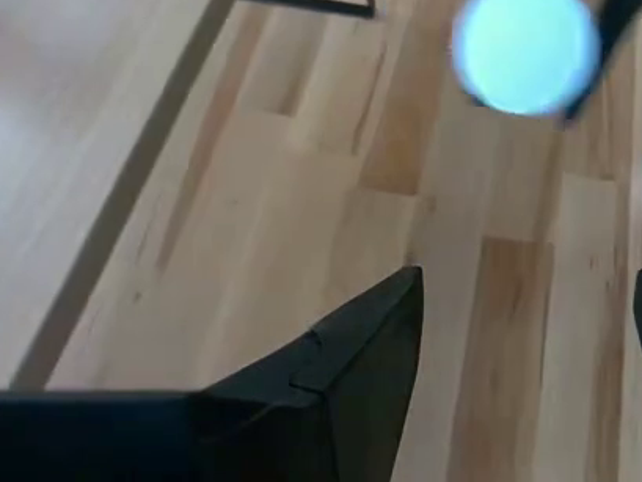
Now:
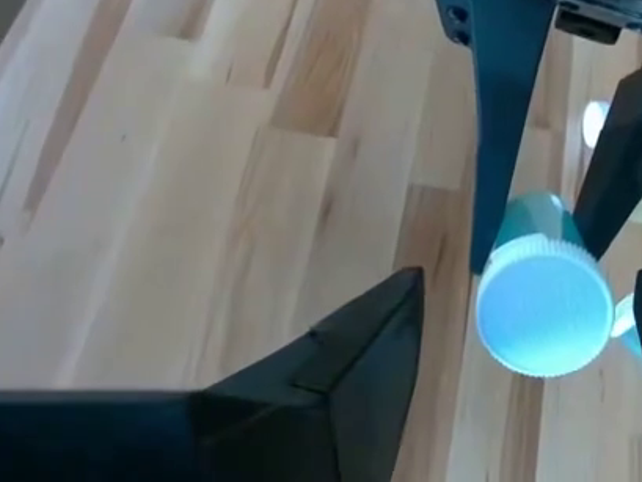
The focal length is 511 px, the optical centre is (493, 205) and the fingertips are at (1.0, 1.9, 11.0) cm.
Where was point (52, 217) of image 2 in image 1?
[178, 274]
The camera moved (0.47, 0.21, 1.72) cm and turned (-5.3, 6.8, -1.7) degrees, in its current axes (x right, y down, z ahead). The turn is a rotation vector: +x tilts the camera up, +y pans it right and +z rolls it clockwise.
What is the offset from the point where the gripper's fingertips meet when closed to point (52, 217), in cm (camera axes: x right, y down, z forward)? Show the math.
In image 1: (178, 274)
Lens distortion: small
Corrected for the turn = (178, 274) rotated by (5.3, -6.8, 1.7) degrees = (89, 219)
Disparity in x = 89 - 52 = 37 px
Pixels from centre = 89 - 493 = -404 px
Depth = (focal length * move right - pixels from centre * move ahead) / disparity = (511 * 0.47 - (-404) * 1.72) / 37 = (240.17 - (-694.88)) / 37 = 935.05 / 37 = 25.3 cm
Right of the camera: about -22.2 cm
Down from the camera: about 0.6 cm
From the fingertips = (right, down, depth) - fingertips = (-22.2, 0.6, 25.3) - (1.0, 1.9, 11.0) = (-23.2, -1.3, 14.3) cm
Would the fingertips close on that exact spot? no
